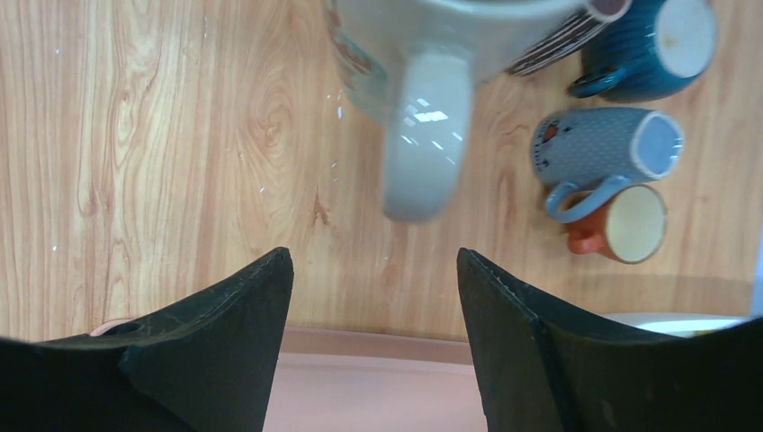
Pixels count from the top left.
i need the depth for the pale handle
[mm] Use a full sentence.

The camera's distance to the pale handle comes out to 97 mm.

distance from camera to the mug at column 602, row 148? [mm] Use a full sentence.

The depth of the mug at column 602, row 148 is 270 mm.

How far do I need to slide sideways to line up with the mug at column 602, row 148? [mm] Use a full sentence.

The off-center distance of the mug at column 602, row 148 from the gripper centerline is 164 mm to the right.

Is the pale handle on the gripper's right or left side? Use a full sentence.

Relative to the gripper, the pale handle is on the right.

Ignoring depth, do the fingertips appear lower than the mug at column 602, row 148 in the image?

Yes.

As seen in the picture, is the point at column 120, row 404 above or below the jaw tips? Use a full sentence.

The point at column 120, row 404 appears below the jaw tips in the picture.

